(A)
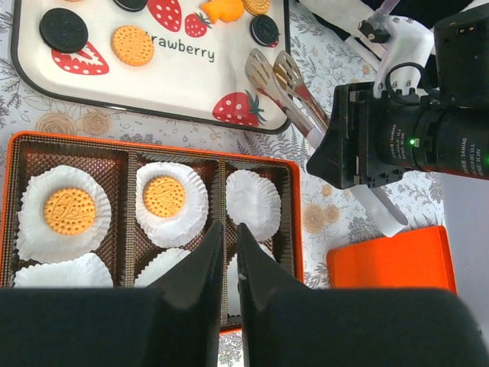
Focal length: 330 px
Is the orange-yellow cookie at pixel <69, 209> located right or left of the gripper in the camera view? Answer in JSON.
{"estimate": "left"}
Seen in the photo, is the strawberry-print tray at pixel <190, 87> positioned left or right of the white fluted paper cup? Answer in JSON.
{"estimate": "right"}
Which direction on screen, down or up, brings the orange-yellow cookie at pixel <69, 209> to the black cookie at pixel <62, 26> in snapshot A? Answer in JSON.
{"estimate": "up"}
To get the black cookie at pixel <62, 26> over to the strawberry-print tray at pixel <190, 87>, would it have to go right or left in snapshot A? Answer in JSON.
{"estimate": "right"}
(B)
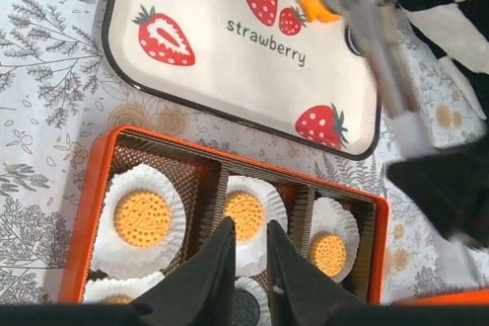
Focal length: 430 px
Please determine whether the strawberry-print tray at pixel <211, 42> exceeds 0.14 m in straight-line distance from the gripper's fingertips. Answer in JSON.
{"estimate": true}
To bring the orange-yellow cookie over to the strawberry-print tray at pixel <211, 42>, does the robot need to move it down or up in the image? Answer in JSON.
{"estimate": "up"}
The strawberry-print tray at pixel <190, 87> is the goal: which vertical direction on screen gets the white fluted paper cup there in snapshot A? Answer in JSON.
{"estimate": "up"}
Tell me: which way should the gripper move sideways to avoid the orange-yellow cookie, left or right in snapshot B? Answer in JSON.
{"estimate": "right"}
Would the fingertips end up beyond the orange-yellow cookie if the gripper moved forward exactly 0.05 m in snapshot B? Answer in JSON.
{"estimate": false}
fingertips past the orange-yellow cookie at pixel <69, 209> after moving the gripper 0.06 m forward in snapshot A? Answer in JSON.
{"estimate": false}
